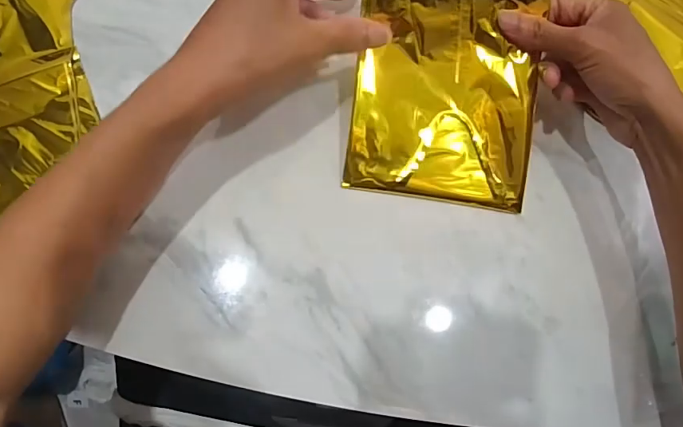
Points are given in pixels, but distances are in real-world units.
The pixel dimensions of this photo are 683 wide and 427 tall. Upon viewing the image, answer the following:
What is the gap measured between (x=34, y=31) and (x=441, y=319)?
0.41m

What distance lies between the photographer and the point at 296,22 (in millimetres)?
263

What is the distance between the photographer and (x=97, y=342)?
30.2 centimetres

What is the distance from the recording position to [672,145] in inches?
9.73

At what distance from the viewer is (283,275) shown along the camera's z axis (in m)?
0.32

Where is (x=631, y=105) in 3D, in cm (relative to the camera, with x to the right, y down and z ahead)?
(18.3, -6.8, 26.3)

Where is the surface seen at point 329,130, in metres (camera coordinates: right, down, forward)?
(-0.008, -0.059, 0.348)

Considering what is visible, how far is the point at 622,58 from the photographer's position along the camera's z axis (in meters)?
0.25

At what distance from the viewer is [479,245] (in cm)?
34.0

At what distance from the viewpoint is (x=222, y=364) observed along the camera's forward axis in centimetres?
31.0

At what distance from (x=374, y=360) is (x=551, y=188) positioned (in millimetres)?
188

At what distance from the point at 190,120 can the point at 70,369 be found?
0.85 metres

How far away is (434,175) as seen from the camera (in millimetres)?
336

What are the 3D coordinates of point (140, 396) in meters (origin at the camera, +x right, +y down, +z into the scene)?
(-0.202, 0.188, 0.445)

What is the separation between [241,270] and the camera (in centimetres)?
32.3

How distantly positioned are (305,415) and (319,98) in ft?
1.01
